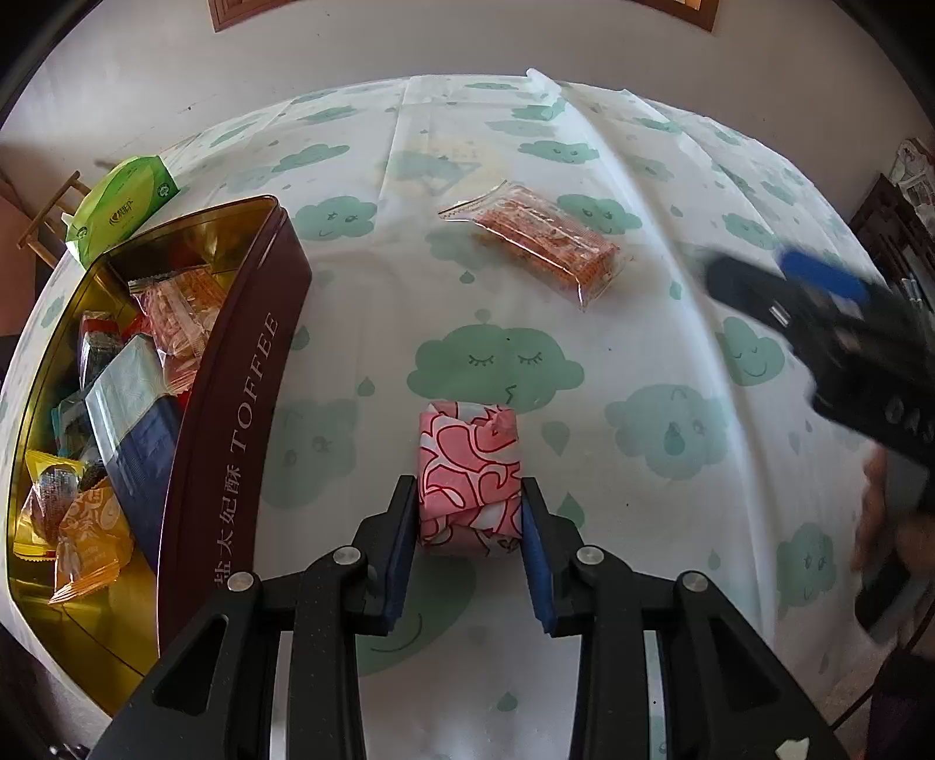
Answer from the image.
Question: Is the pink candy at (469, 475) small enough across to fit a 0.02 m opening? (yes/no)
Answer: No.

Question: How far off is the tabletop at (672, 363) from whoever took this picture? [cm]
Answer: 15.3 cm.

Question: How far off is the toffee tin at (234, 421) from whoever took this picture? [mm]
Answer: 109 mm.

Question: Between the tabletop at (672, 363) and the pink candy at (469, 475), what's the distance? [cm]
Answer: 11.7 cm.

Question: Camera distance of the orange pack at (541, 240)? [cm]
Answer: 16.2 cm.

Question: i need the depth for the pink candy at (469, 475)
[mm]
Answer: 105 mm.

